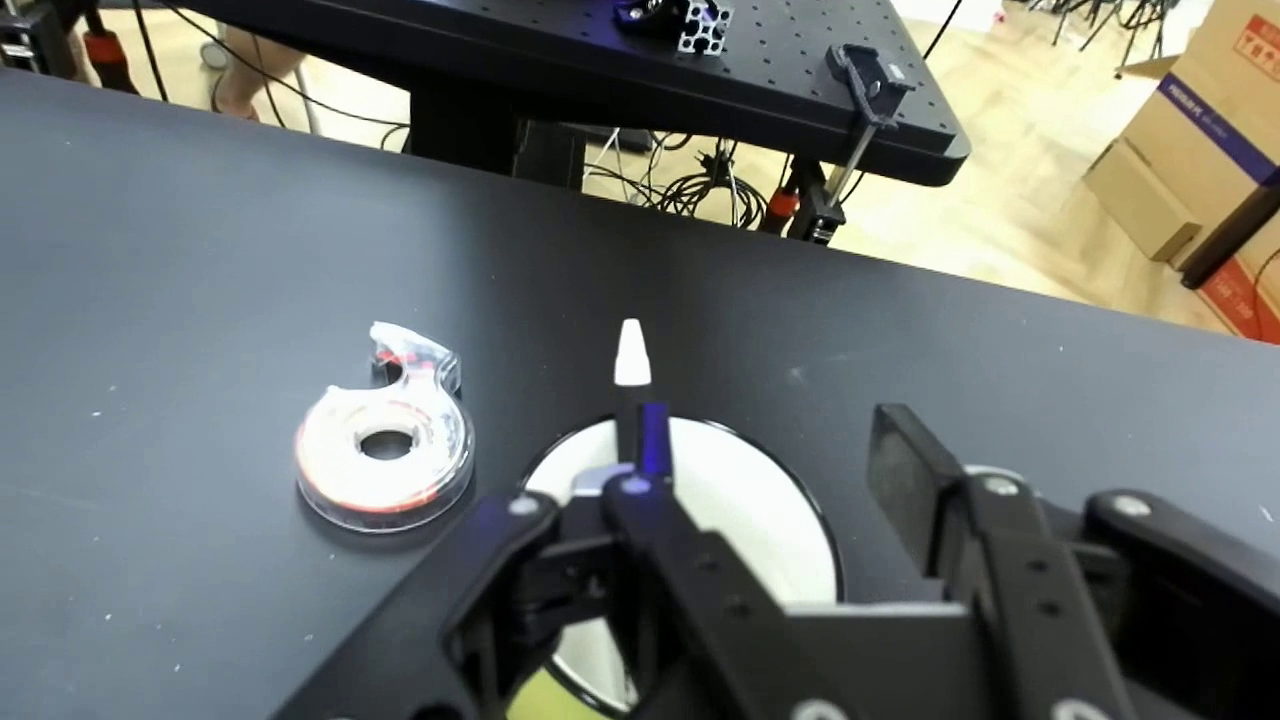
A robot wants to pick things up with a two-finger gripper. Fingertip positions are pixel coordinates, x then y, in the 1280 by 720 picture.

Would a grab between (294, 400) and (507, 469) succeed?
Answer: Yes

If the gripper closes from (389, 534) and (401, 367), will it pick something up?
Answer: No

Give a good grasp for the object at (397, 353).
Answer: [[303, 401], [502, 469]]

